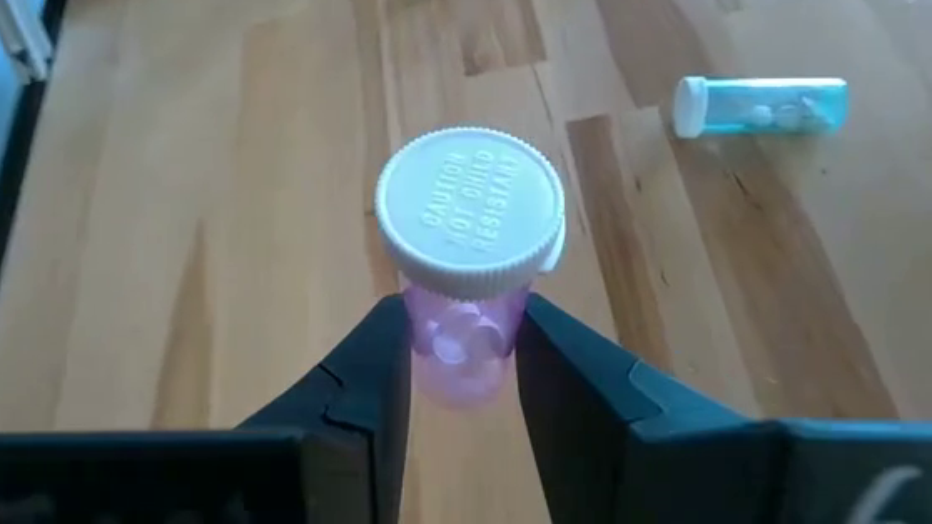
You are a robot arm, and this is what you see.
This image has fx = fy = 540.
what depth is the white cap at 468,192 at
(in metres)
Looks like 0.076 m.

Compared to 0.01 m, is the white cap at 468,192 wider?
Yes

